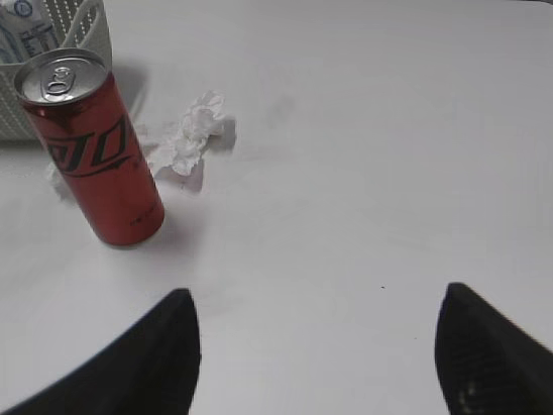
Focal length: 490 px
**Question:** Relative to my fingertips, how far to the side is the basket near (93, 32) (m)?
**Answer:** Left 0.185 m.

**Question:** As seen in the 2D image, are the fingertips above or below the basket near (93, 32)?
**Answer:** Below.

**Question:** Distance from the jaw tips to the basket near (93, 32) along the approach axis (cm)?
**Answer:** ~35.6 cm.

